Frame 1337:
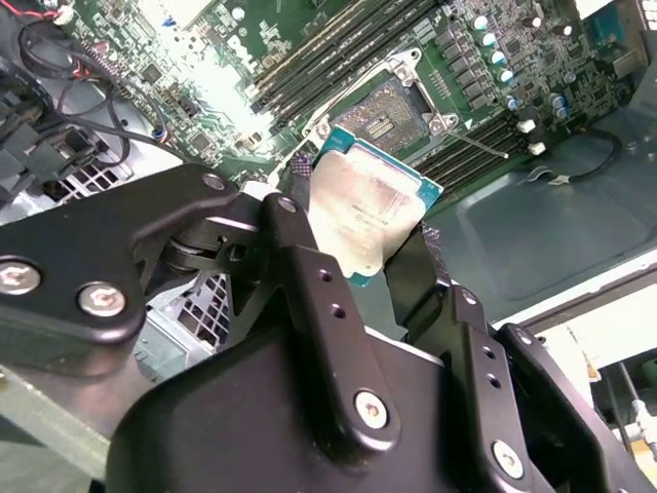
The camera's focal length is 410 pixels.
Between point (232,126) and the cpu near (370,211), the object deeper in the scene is point (232,126).
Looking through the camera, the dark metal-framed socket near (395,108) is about 300 millimetres away.
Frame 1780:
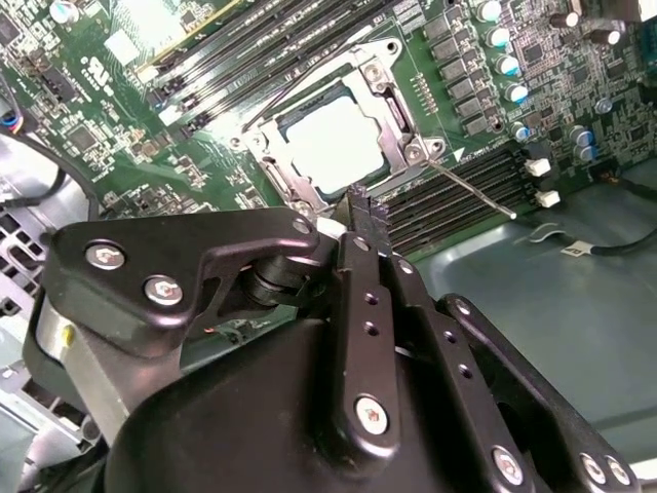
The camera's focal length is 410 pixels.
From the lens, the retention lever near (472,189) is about 224 millimetres away.
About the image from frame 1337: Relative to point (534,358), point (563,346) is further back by 299 millimetres.
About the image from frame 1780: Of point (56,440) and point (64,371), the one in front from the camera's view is point (64,371).
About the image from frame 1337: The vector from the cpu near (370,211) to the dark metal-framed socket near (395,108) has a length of 182 millimetres.
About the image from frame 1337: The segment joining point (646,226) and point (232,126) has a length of 275 millimetres.
